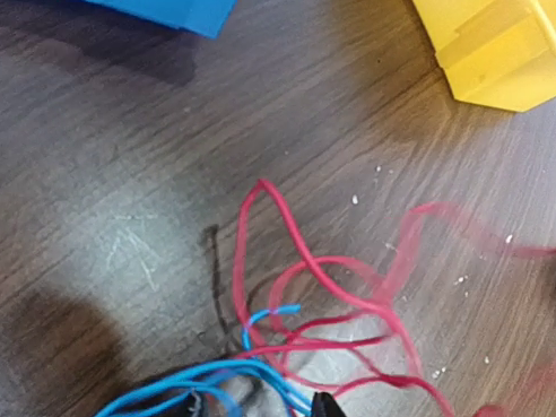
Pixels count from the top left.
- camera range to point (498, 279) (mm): 193
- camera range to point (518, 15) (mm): 154
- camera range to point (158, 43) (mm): 134
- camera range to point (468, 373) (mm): 165
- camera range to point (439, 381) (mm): 155
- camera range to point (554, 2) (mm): 211
